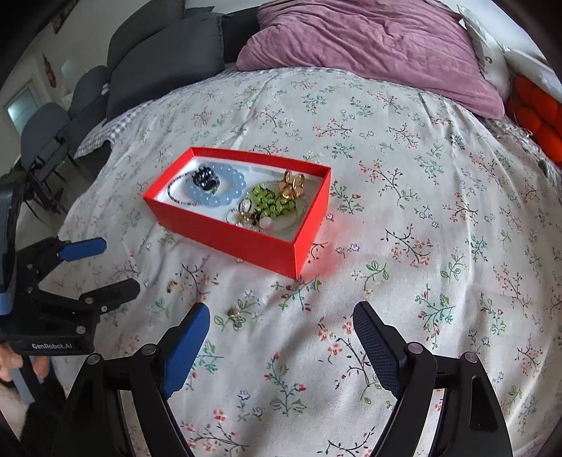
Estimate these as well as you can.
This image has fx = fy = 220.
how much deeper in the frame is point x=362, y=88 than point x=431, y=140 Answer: 0.059 m
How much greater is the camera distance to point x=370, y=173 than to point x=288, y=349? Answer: 0.080 m
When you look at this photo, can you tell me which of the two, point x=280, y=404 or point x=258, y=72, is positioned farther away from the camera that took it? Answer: point x=258, y=72
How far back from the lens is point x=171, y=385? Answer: 0.061 m
